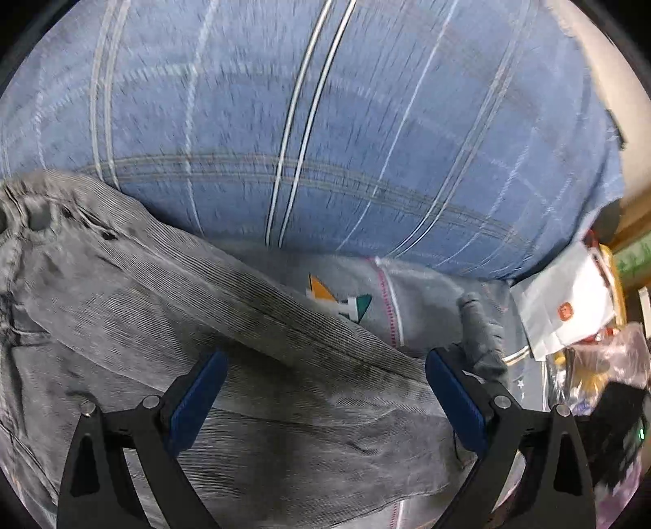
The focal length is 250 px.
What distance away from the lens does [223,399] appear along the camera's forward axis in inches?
6.47

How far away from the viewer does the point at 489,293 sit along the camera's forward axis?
15.06 inches

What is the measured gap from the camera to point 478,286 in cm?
38.3

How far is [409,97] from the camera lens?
14.1 centimetres

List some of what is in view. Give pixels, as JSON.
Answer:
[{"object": "white paper bag", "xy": [566, 305]}]

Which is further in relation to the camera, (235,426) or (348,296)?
(348,296)

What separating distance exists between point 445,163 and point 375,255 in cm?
13.7

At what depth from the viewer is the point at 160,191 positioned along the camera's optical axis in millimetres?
163

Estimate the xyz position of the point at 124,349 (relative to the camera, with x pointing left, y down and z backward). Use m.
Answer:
(0.145, 0.051, -0.135)

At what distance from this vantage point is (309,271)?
27.3 cm

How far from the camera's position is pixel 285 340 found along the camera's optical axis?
0.538ft

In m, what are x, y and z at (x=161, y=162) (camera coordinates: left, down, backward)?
(0.121, -0.087, -0.144)

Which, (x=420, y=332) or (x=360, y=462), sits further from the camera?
(x=420, y=332)

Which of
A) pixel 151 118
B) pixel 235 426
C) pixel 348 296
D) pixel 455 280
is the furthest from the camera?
pixel 455 280

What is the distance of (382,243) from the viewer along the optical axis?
0.894 ft

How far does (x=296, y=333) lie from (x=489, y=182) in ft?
0.80

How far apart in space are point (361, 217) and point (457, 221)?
4.60 inches

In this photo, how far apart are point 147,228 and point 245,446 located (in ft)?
0.62
